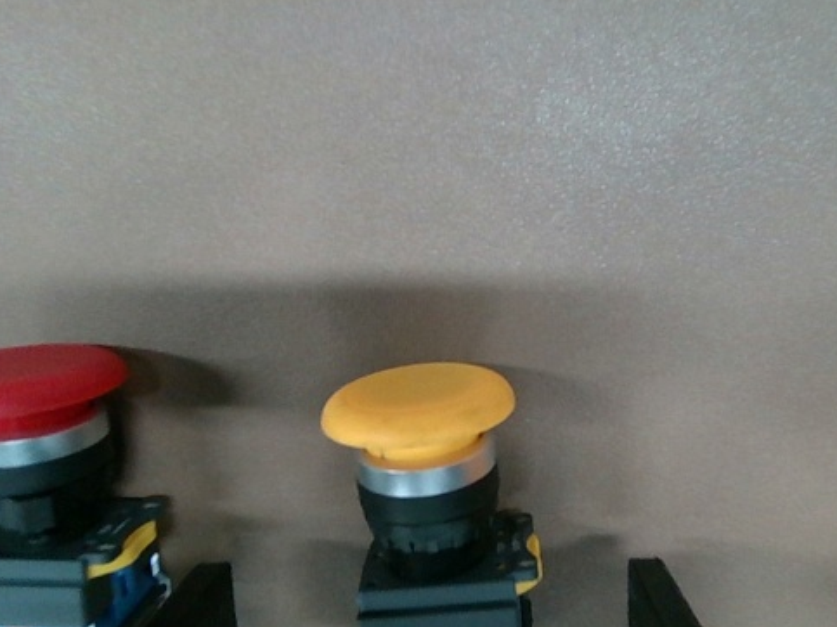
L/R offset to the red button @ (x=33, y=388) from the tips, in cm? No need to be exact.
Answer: Maybe 8 centimeters to the left.
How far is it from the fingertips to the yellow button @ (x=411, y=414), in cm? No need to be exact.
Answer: The gap is 6 centimeters.
